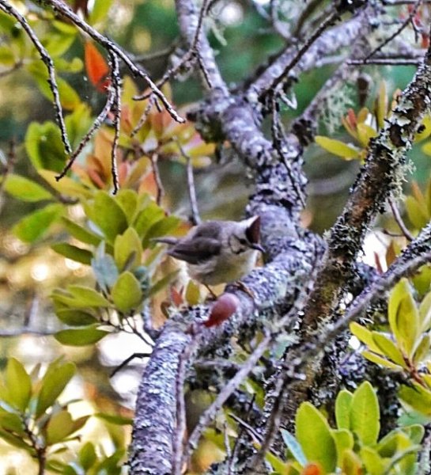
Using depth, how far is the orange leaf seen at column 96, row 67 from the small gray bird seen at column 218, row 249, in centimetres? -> Estimated: 22.2 centimetres.
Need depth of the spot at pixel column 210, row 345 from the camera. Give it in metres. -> 0.926 metres from the camera.
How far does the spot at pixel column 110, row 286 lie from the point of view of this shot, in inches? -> I'd estimate 39.4 inches.
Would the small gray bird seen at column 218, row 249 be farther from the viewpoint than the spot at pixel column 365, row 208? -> yes
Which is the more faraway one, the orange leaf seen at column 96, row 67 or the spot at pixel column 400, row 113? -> The orange leaf seen at column 96, row 67 is further.
